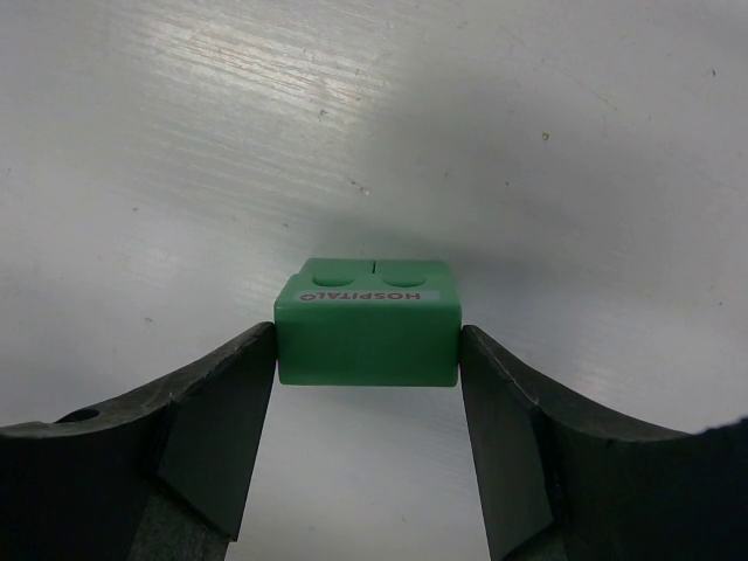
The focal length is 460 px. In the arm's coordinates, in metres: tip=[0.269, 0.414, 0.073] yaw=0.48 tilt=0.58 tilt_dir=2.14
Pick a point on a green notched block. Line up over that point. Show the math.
Green notched block: at (362, 321)
Going straight down, the gripper lands at: (366, 335)
Offset right in the picture ≈ 0.000 m
Offset up in the picture ≈ 0.006 m
Picture right, in the arm's axes = (cos(yaw), sin(yaw)) = (cos(0.48), sin(0.48)) = (0.887, 0.462)
Picture up, in the arm's axes = (-sin(yaw), cos(yaw)) = (-0.462, 0.887)
Move = offset right × picture right + offset up × picture up = 0.000 × (0.887, 0.462) + 0.006 × (-0.462, 0.887) = (-0.003, 0.005) m
New position = tip + move = (0.269, 0.414) + (-0.003, 0.005) = (0.266, 0.419) m
Distance to move = √((-0.003)² + 0.005²) = 0.006 m
Lined up to begin with (within 0.02 m)? 0.006 < 0.02, so yes
